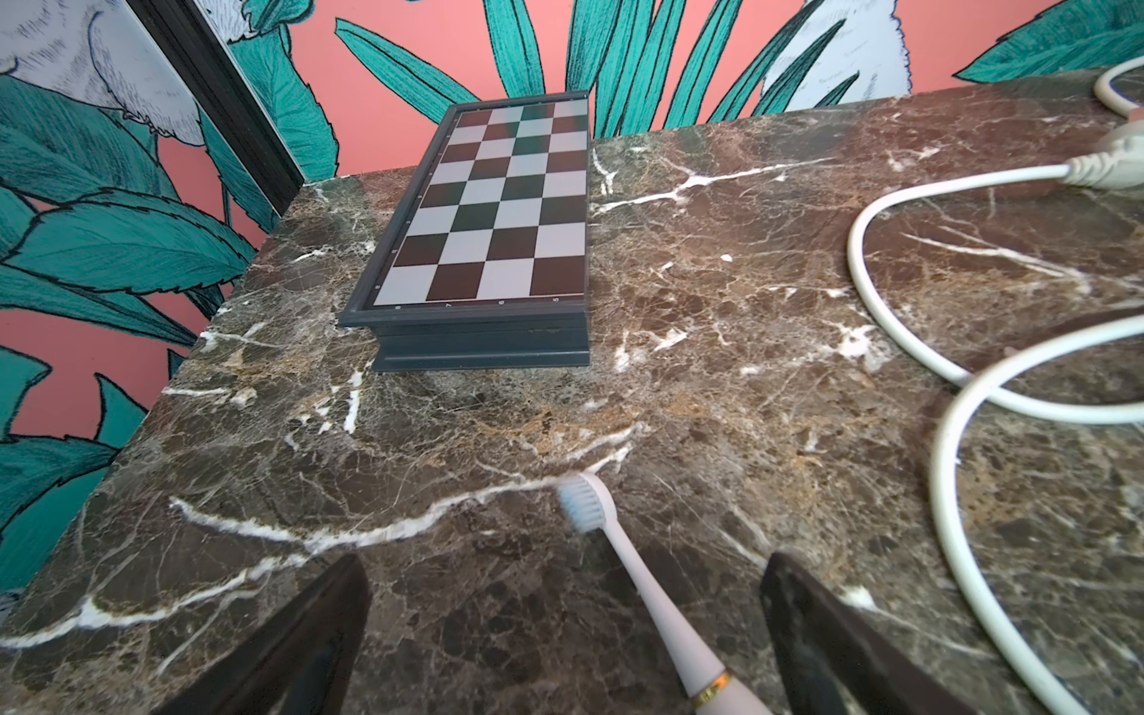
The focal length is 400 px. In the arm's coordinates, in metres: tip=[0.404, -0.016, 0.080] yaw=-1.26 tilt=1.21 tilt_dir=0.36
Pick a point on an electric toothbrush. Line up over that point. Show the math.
Electric toothbrush: at (644, 595)
Going straight down, the gripper lands at: (587, 628)
Offset right in the image ≈ 0.021 m
Offset up in the image ≈ 0.006 m
Image right, in the arm's axes = (cos(yaw), sin(yaw)) = (cos(-1.26), sin(-1.26)) = (0.306, -0.952)
Image up, in the arm's axes = (-sin(yaw), cos(yaw)) = (0.952, 0.306)
Move = offset right × image right + offset up × image up = 0.021 × (0.306, -0.952) + 0.006 × (0.952, 0.306) = (0.012, -0.018) m
New position = tip + move = (0.404, -0.016) + (0.012, -0.018) = (0.416, -0.034) m
Length of the move = √(0.012² + (-0.018)²) = 0.022 m
Lined up already (within 0.02 m)? 0.022 ≥ 0.02, so no
